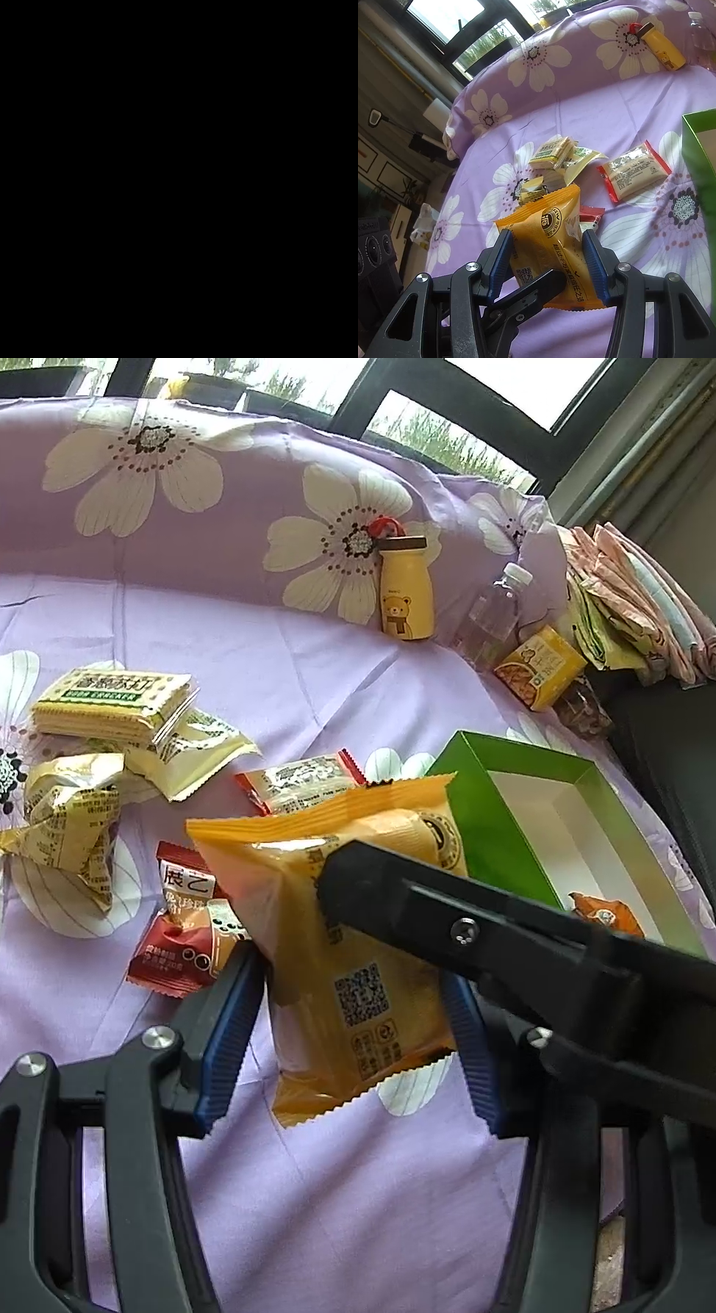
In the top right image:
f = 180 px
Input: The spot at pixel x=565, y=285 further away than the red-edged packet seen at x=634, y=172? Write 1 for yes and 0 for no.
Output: 0
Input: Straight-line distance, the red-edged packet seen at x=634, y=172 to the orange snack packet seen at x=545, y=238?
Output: 17.7 cm
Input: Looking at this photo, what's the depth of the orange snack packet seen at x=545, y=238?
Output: 10.4 cm
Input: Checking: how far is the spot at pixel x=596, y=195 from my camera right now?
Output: 24.9 cm
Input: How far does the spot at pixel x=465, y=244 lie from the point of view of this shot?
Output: 36.2 cm
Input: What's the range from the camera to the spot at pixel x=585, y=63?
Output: 41.7 cm
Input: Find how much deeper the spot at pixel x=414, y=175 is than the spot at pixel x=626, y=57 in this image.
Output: 166.5 cm
